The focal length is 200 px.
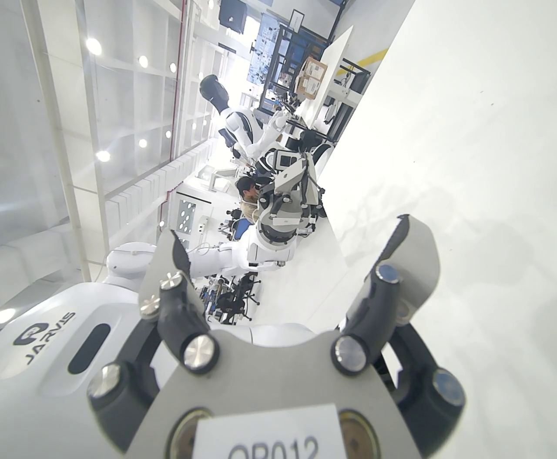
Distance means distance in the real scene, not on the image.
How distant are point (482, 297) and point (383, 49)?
8.550ft

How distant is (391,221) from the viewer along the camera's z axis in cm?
28.8

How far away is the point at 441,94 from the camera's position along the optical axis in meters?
0.257

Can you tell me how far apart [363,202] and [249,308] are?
3.886m

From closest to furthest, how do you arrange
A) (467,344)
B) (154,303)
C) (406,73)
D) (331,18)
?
(154,303) < (467,344) < (406,73) < (331,18)

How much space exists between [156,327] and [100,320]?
0.383 m

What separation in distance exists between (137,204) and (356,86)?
4.453 m

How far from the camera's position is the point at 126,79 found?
10.379ft

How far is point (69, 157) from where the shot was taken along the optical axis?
2741 mm

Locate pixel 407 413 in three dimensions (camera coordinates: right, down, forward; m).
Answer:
(0.038, 0.065, 0.064)

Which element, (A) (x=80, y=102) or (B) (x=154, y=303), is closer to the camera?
(B) (x=154, y=303)

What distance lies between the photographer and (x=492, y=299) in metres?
0.158

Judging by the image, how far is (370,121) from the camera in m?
0.421

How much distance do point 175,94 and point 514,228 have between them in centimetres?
564.7

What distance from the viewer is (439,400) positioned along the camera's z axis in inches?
2.45

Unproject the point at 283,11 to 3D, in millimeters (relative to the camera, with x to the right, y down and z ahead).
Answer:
(-158, -3867, 3684)

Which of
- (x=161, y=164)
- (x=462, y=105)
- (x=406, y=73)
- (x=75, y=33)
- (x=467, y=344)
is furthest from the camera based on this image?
(x=161, y=164)

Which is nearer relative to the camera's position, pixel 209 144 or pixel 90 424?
pixel 90 424

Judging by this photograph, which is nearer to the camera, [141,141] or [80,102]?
[80,102]

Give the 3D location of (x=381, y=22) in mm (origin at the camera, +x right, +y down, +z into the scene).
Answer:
(989, -2118, 2131)

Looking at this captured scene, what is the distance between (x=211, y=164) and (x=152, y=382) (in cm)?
570.1

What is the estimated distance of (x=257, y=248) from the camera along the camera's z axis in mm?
372

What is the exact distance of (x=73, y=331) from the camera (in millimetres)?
301
